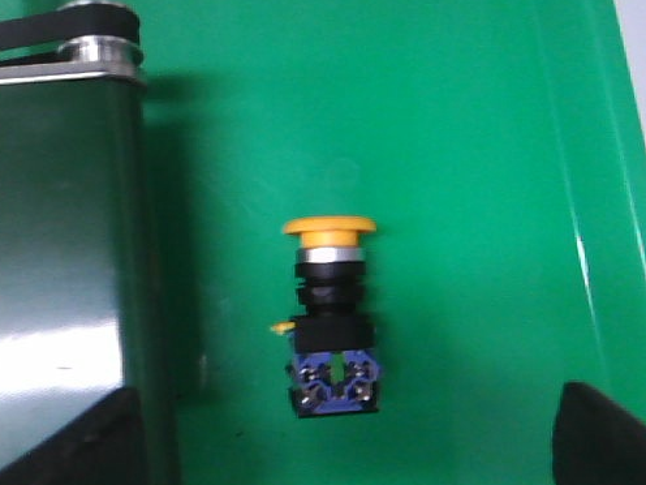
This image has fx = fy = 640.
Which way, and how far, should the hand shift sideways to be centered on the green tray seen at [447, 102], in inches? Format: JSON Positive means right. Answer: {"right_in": 1.6}
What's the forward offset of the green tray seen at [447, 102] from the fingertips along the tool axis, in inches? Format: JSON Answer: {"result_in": 8.7}
